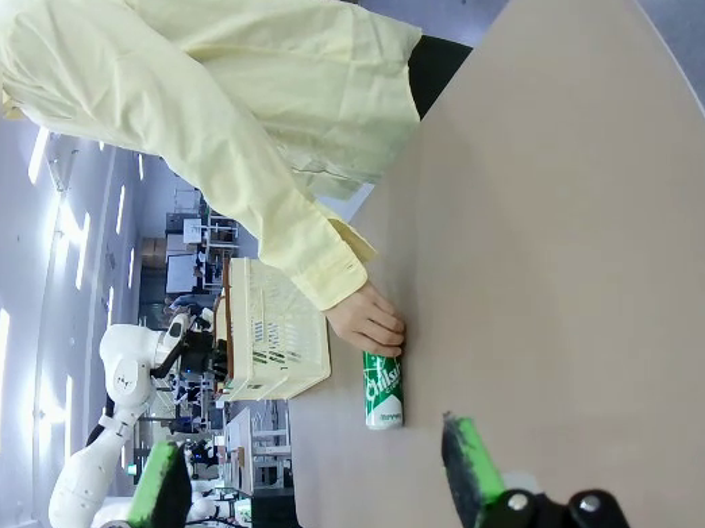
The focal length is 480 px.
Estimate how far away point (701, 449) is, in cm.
23.5
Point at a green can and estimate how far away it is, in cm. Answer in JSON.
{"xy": [384, 412], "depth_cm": 65.4}
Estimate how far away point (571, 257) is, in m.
0.367
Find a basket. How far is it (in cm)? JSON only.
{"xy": [280, 347], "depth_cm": 95.1}
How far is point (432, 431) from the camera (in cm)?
57.9
